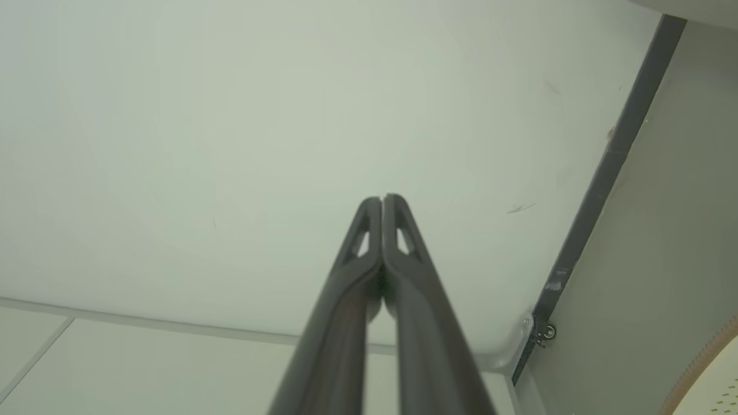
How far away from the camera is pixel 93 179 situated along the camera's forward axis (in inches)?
30.38

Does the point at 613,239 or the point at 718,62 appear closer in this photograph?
the point at 718,62

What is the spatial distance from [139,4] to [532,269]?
94.9cm

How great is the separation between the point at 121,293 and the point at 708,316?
1125mm

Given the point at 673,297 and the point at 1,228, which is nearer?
the point at 673,297

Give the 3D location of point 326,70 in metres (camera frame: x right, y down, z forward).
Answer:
(-0.076, -0.247, 0.691)

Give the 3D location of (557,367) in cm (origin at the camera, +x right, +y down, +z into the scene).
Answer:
(43.6, 36.9, 85.8)

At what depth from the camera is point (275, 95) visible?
0.707 meters

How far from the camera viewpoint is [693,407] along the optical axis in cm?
40.5

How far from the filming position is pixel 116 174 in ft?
2.537

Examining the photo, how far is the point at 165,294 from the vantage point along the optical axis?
901 millimetres

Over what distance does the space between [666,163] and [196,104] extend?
837 mm

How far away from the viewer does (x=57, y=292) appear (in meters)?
0.844

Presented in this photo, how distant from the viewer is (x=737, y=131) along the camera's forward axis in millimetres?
525

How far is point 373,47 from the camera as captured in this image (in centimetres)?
67.6

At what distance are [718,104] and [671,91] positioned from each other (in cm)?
9.6

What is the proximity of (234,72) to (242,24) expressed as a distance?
0.082 metres

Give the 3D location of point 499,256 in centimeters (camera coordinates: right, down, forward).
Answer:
(30.6, 11.3, 88.8)

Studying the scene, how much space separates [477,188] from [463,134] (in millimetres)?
123

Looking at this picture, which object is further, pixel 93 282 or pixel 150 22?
pixel 93 282

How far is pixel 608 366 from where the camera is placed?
2.316 ft
